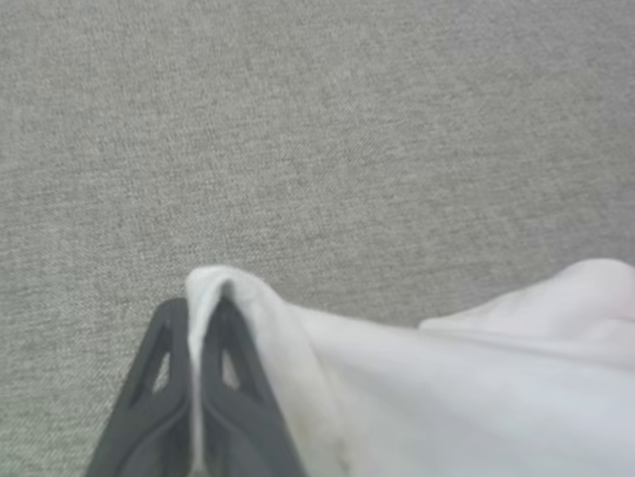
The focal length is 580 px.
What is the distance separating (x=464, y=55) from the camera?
0.682ft

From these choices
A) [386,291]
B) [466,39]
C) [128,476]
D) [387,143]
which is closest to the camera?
[128,476]

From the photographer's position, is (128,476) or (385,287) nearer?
(128,476)

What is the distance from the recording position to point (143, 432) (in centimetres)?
6.9

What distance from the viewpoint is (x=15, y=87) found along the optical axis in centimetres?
17.9

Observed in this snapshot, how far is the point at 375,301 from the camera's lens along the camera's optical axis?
15.0 centimetres

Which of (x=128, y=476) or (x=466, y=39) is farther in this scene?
(x=466, y=39)

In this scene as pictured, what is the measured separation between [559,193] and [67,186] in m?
0.141

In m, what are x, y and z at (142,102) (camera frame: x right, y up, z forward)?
(-0.056, 0.043, 0.180)

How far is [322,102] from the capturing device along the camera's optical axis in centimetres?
18.7

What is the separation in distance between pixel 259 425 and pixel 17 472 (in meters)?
0.077

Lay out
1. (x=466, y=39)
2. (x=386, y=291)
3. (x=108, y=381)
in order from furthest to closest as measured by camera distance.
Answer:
(x=466, y=39) → (x=386, y=291) → (x=108, y=381)

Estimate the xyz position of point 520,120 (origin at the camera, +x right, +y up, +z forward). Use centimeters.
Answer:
(6.2, 3.6, 19.2)

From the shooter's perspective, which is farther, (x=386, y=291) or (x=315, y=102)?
(x=315, y=102)

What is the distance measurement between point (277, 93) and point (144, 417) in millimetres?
136

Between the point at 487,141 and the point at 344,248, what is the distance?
0.061 m

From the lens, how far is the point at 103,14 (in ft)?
0.676

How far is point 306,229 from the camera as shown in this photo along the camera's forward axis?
0.523 feet

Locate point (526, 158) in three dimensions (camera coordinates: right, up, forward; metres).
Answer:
(0.061, 0.024, 0.183)

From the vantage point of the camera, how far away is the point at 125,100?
0.180 meters

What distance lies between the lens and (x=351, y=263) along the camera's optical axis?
0.509ft

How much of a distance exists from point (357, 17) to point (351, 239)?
98mm

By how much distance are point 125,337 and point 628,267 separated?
0.126m
